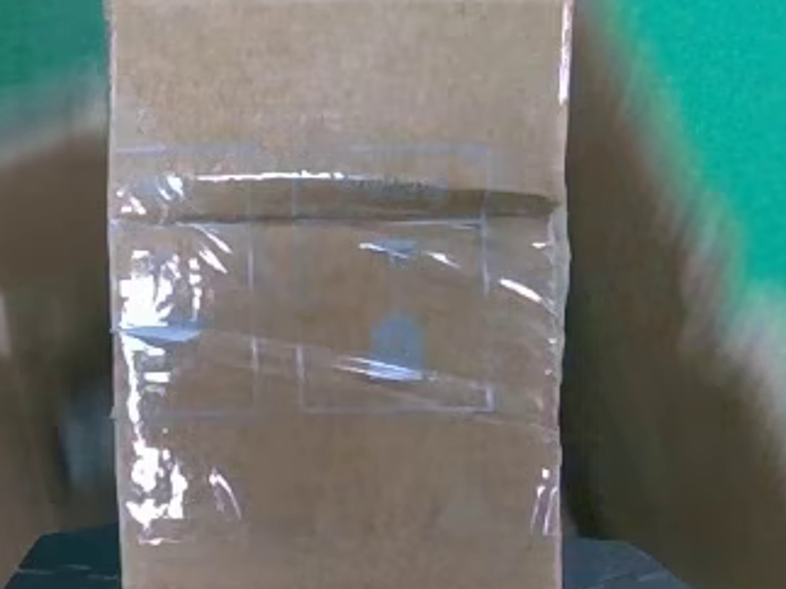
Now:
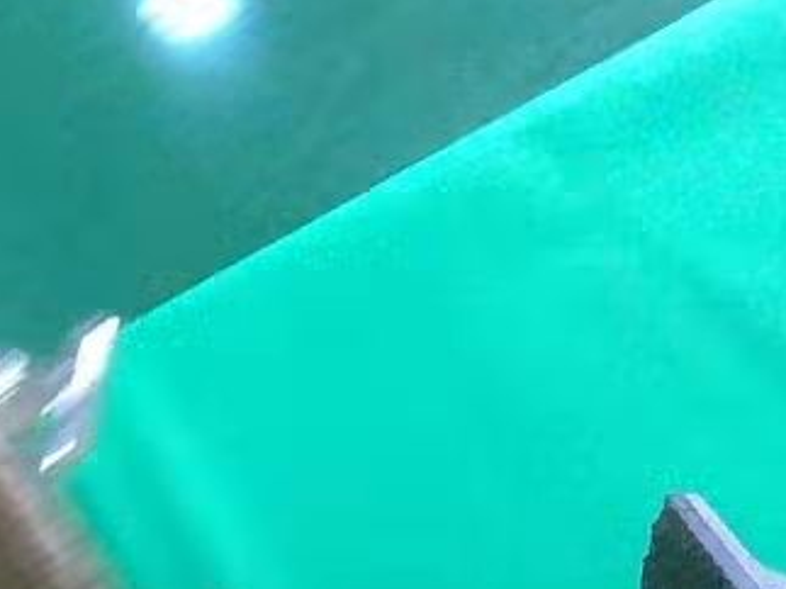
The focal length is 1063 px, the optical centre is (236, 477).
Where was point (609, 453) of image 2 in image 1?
out of view
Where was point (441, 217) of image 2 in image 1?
out of view
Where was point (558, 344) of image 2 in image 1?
out of view
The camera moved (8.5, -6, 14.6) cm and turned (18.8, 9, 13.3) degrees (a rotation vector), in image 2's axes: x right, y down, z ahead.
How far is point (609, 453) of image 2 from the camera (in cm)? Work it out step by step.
In image 1: out of view, so can't triangulate
Estimated depth ≈ 44.2 cm
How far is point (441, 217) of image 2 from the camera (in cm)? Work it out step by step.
In image 1: out of view, so can't triangulate
Estimated depth ≈ 48.5 cm
